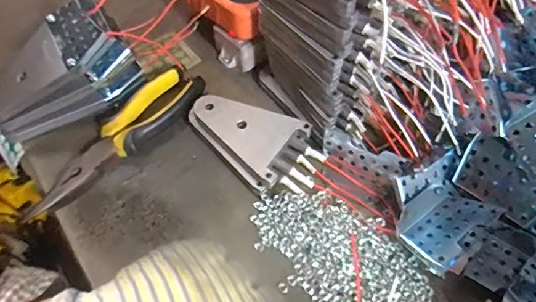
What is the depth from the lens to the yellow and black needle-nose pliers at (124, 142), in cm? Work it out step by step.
Edge pixels: (20, 219), (199, 75)
True size across the view ≈ 20.0 cm
Size in the image = sqrt((199 - 20)^2 + (219 - 75)^2) = 230 px
Focal length ≈ 420 px
Depth = focal length * true size / size in the image = 420 * 20.0 / 230 = 36.5 cm
